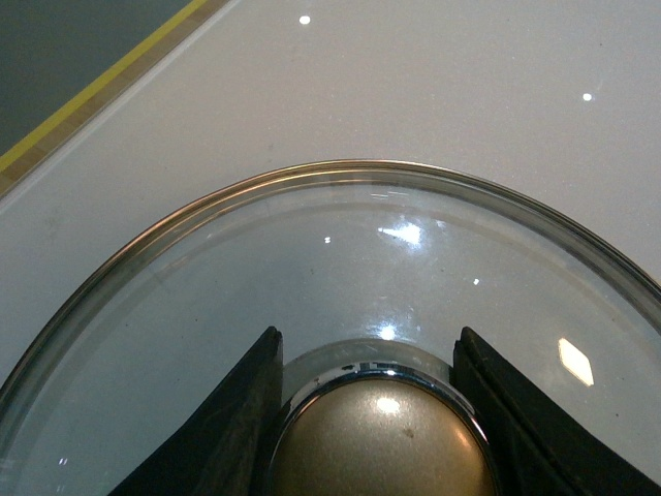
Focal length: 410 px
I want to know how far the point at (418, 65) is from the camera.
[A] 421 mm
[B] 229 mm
B
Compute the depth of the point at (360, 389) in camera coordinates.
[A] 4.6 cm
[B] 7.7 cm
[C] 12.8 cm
B
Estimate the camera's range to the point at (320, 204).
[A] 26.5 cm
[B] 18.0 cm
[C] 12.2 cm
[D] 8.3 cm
B
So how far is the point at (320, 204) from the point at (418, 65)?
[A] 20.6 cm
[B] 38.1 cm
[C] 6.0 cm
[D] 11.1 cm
D
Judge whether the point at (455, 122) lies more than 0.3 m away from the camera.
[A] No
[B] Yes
A
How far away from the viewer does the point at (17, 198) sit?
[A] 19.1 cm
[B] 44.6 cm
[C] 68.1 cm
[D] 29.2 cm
A
